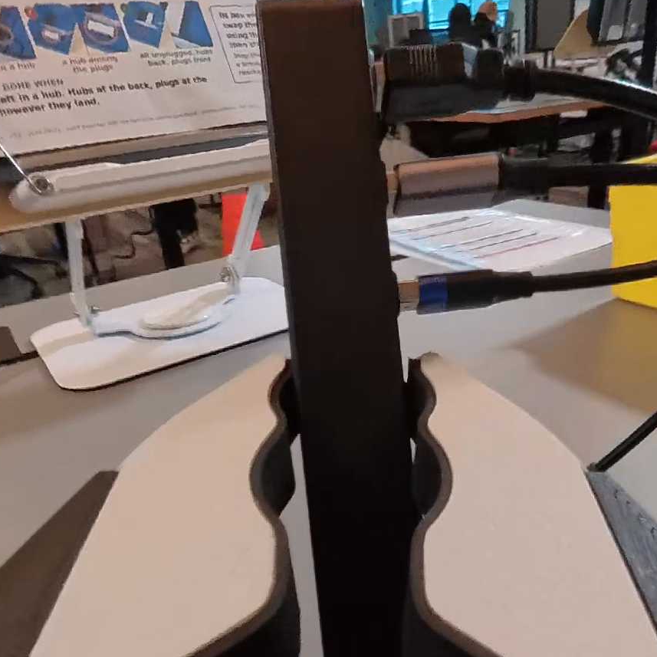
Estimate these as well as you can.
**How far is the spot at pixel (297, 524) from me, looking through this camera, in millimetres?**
282 millimetres

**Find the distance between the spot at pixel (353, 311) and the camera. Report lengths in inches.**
5 inches

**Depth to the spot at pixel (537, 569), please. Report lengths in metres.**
0.07 metres

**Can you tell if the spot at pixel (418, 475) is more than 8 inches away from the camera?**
no

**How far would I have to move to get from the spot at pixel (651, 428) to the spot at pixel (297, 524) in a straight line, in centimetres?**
18 centimetres

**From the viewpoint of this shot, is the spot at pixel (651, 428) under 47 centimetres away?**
yes

